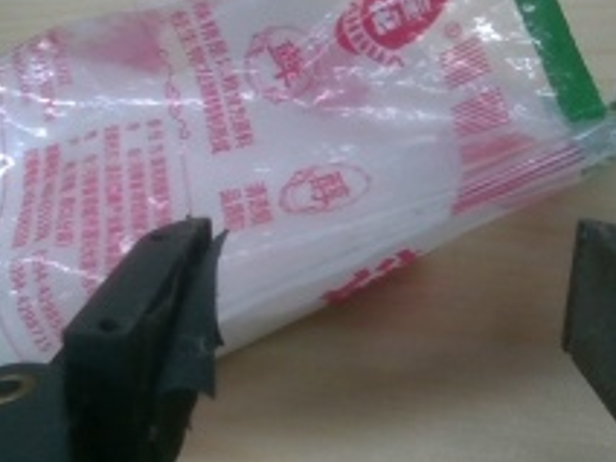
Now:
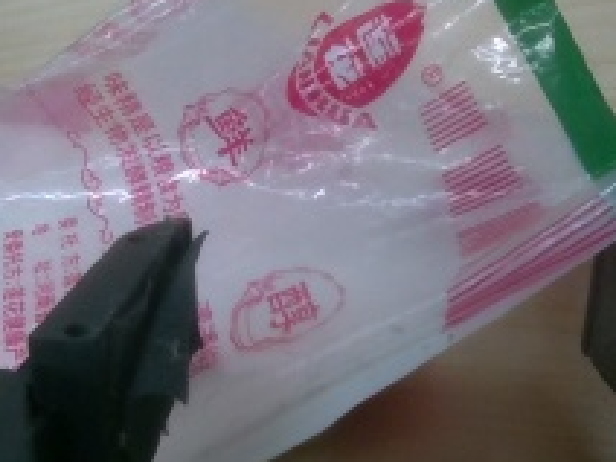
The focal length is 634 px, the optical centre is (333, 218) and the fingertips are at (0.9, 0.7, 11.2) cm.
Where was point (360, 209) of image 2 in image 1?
[385, 126]
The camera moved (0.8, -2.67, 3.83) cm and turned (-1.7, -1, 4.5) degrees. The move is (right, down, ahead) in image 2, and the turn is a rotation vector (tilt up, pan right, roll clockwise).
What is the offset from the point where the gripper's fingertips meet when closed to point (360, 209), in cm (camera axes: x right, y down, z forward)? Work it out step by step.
In image 1: (385, 126)
Lens distortion: small
Corrected for the turn = (385, 126) rotated by (1.7, 1, -4.5) degrees = (388, 102)
Shift in y = 102 - 209 = -107 px
Pixels from centre = 102 - 218 = -116 px
Depth = (focal length * move down - pixels from centre * move ahead) / shift = (634 * (-2.67) - (-116) * 3.83) / (-107) = (-1692.78 - (-444.28)) / (-107) = -1248.5 / (-107) = 11.7 cm
Right of the camera = (x - centre x) * depth / focal length = (360 - 333) * 11.7 / 634 = 0.5 cm
Down from the camera = (y - centre y) * depth / focal length = (209 - 218) * 11.7 / 634 = -0.2 cm
From the fingertips = (right, down, depth) - fingertips = (0.5, -0.2, 11.7) - (0.9, 0.7, 11.2) = (-0.4, -0.9, 0.5) cm
Is that point where the fingertips would close? maybe
